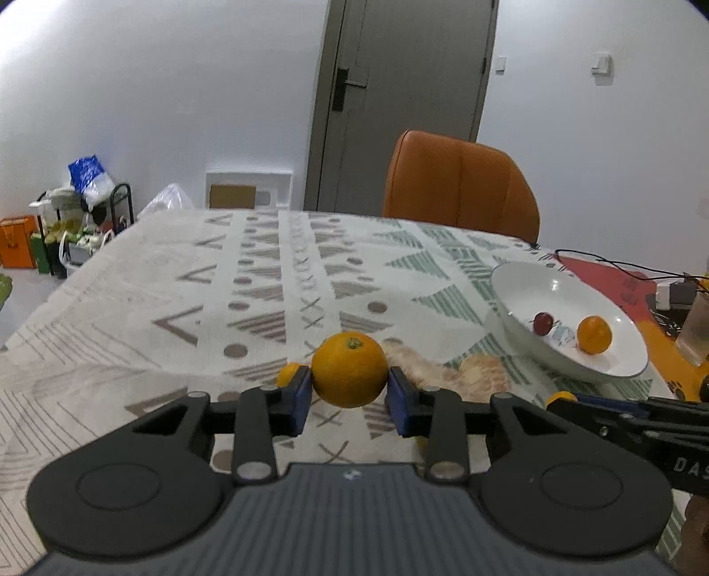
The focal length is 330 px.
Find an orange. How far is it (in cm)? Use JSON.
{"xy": [350, 368], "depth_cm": 13.8}
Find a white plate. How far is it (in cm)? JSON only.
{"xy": [527, 289], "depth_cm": 35.8}
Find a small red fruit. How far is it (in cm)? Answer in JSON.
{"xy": [543, 324], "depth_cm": 29.4}
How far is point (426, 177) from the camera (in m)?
0.736
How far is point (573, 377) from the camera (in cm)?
23.7
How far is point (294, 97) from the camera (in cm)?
137.5
